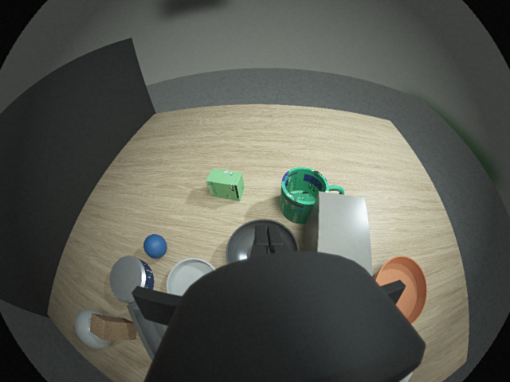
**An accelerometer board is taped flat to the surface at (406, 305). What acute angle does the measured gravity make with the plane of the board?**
approximately 90°

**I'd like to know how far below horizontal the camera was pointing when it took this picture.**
approximately 52°

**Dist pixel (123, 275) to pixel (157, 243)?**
approximately 8.9 centimetres

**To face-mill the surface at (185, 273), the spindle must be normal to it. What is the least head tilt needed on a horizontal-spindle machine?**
approximately 90°

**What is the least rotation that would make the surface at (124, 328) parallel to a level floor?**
approximately 90°

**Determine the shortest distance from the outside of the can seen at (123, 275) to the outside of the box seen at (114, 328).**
approximately 3.2 centimetres

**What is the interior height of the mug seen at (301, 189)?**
approximately 5.6 centimetres

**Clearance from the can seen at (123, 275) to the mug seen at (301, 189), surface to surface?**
approximately 25.2 centimetres

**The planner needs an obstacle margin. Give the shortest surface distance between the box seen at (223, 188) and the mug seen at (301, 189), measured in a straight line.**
approximately 7.4 centimetres

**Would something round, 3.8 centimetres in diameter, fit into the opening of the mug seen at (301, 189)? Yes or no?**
yes

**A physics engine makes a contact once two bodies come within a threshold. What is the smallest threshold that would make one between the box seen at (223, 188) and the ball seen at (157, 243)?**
approximately 12.4 centimetres

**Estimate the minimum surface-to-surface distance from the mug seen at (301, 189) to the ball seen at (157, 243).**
approximately 20.9 centimetres

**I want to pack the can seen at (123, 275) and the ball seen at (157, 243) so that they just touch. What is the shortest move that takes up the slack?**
approximately 1.6 centimetres

